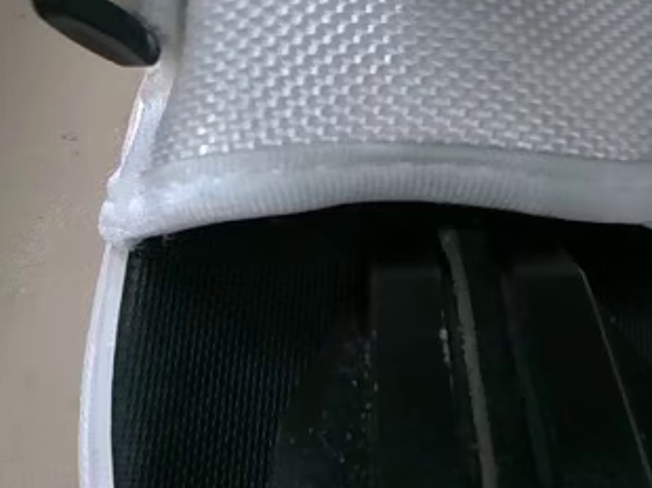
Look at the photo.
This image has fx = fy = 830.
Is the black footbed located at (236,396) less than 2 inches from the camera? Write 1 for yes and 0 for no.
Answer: 0
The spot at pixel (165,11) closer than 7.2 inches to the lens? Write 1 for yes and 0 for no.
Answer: 1
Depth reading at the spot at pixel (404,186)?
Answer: 3.1 inches
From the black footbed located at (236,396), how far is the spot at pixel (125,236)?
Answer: 0.9 inches
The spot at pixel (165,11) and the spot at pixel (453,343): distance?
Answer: 1.8 inches
